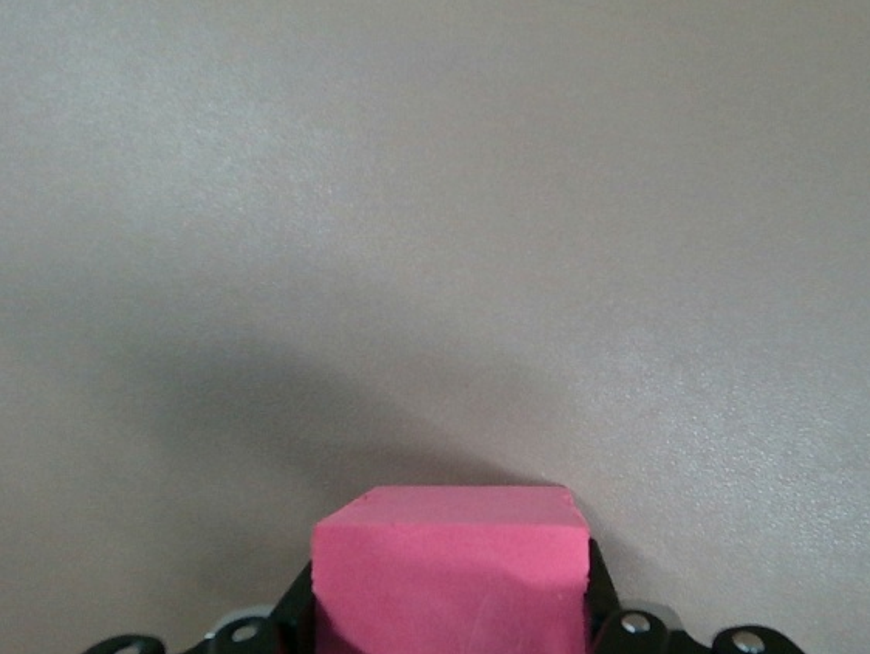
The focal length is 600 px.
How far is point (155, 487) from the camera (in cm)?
18.8
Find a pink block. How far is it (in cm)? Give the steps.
Pixel: (449, 588)
Opposite edges: (318, 601), (582, 601)
Apparent size = 582 - 318 = 264 px
Physical size ≈ 5.7 cm
Distance from the camera = focal length × physical size / apparent size = 600 × 5.7 / 264 = 13.0 cm
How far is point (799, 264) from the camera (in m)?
0.188
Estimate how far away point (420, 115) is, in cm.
19.7
